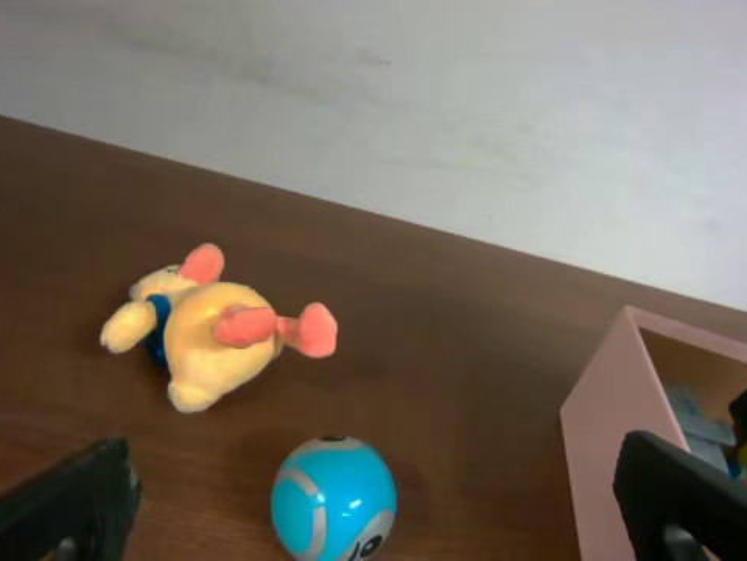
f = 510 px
### Figure out the distance from the fingertips to the blue ball.
~0.134 m

### How much do the fingers need to go left or right to get in line with the yellow plush toy?
0.095 m to the left

### if the hand moves 0.36 m straight ahead, does it still fall short of the yellow plush toy
Reply YES or NO.
NO

